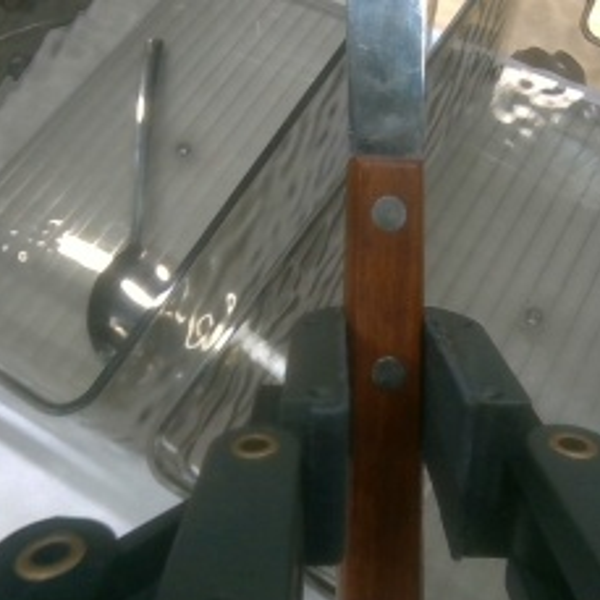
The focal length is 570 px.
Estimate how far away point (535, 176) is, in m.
0.27
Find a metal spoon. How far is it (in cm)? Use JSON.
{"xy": [129, 292], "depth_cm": 24.7}
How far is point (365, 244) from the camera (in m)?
0.08
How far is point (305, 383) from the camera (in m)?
0.07
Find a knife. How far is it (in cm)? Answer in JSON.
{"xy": [381, 569], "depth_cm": 8.9}
